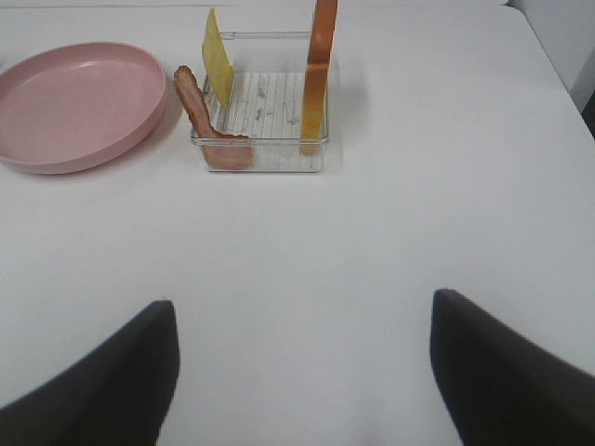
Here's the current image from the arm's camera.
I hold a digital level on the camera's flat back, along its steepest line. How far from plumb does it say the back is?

53 degrees.

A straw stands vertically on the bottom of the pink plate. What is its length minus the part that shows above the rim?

2 cm.

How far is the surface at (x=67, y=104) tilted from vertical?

89 degrees.

